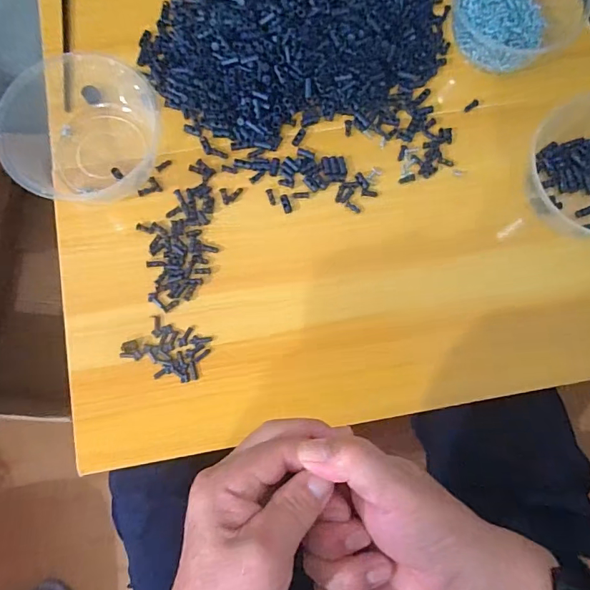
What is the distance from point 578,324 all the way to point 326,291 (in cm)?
23.5

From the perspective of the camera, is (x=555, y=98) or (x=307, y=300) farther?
(x=555, y=98)

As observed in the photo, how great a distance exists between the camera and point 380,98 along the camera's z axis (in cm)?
47.1

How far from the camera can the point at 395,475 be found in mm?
231

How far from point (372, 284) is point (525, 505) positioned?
0.243m

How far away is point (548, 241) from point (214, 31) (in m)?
0.391

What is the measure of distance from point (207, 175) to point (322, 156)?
118 millimetres

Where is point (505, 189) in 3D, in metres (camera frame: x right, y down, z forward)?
(0.213, -0.106, 0.451)

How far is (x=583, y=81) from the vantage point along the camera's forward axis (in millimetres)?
481

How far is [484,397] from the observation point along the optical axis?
15.96 inches

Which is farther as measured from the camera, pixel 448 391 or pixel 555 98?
pixel 555 98

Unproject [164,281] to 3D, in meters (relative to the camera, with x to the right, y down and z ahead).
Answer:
(-0.125, -0.013, 0.435)

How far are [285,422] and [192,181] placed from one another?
0.282 metres

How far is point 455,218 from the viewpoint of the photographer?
44.6 centimetres

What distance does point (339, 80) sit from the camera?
461mm

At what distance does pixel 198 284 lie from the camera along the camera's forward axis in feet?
1.434

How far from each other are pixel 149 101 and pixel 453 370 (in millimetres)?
376

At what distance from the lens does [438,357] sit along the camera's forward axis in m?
0.414

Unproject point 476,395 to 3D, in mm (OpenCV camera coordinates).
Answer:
(166, 92, 405)

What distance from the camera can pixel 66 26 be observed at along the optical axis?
49.4cm
